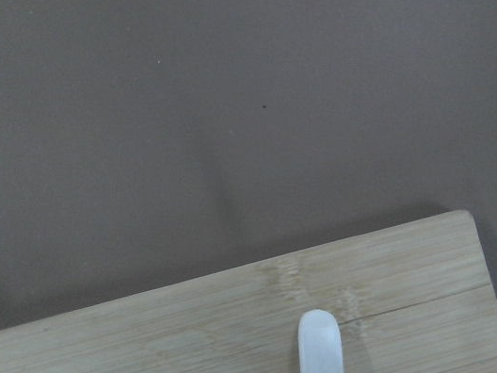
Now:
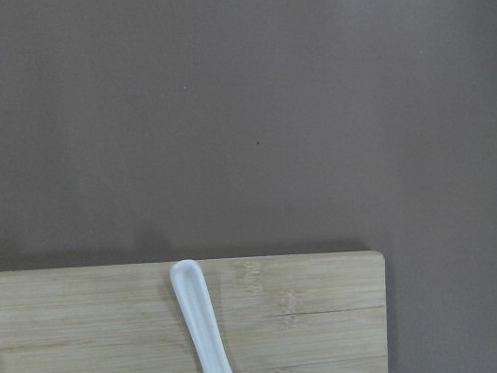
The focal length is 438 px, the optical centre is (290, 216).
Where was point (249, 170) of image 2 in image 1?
[260, 142]
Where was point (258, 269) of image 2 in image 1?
[296, 268]
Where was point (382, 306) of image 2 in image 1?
[486, 284]
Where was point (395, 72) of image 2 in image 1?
out of view
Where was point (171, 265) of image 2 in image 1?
[181, 285]
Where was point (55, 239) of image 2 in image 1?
[47, 281]
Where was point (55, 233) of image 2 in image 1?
[45, 273]
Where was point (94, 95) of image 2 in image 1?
[56, 100]
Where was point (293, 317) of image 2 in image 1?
[359, 324]
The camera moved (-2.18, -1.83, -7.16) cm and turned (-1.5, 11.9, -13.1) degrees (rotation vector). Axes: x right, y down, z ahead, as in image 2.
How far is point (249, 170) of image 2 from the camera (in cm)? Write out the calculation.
In image 1: (260, 142)
Lens distortion: small
Without the rotation = (260, 142) rotated by (1.5, -11.9, 13.1) degrees = (186, 112)
Parallax in x = 186 - 249 = -63 px
Pixels from centre = 186 - 290 = -104 px
Depth = (focal length × move right - pixels from centre × move ahead) / parallax = (438 × (-2.18) - (-104) × (-7.16)) / (-63) = (-954.84 - 744.64) / (-63) = -1699.48 / (-63) = 27.0 cm
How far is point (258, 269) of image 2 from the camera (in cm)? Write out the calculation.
In image 1: (296, 268)
Lens distortion: small
Without the rotation = (296, 268) rotated by (1.5, -11.9, 13.1) degrees = (194, 247)
Parallax in x = 194 - 258 = -64 px
Pixels from centre = 194 - 290 = -96 px
Depth = (focal length × move right - pixels from centre × move ahead) / parallax = (438 × (-2.18) - (-96) × (-7.16)) / (-64) = (-954.84 - 687.36) / (-64) = -1642.2 / (-64) = 25.7 cm
